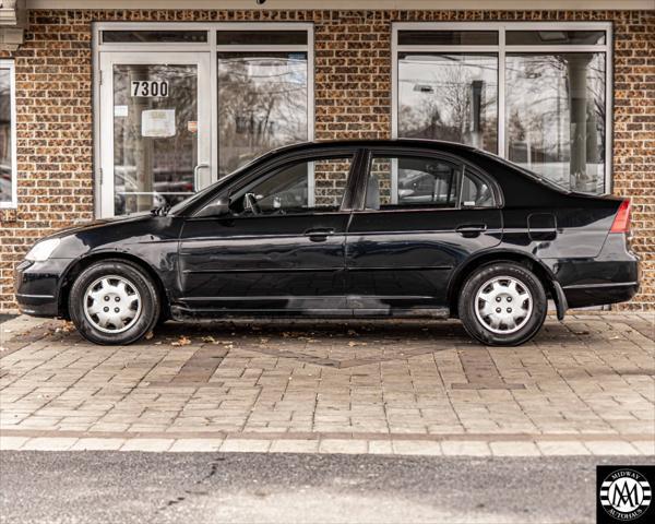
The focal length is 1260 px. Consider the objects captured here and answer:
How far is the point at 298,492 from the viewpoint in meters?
5.87

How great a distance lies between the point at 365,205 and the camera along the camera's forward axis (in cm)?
1061

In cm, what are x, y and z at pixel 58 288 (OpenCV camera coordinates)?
(-229, 23, 1071)

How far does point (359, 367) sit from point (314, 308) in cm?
109

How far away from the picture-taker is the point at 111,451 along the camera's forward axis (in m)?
6.75

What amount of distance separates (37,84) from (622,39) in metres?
6.27

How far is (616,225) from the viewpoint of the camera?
34.2ft

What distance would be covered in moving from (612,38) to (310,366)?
5.88 metres

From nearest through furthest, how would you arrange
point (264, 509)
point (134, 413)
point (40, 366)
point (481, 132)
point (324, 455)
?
point (264, 509), point (324, 455), point (134, 413), point (40, 366), point (481, 132)

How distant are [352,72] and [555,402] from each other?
6.22 meters

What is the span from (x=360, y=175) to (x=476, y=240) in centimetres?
114

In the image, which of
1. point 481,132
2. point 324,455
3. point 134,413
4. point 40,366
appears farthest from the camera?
point 481,132

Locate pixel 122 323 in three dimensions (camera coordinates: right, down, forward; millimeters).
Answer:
(-1739, 524, 10688)

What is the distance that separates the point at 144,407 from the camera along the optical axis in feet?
26.3

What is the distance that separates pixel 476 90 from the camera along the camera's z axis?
13.6 metres

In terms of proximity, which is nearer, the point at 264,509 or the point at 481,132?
the point at 264,509

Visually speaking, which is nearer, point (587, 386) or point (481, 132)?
point (587, 386)

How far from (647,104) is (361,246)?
181 inches

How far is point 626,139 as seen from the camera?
44.1 feet

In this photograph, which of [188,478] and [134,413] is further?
[134,413]

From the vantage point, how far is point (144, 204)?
13.7m

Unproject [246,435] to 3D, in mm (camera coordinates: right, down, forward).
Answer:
(-462, 983, 7148)

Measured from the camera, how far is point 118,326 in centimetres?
1070
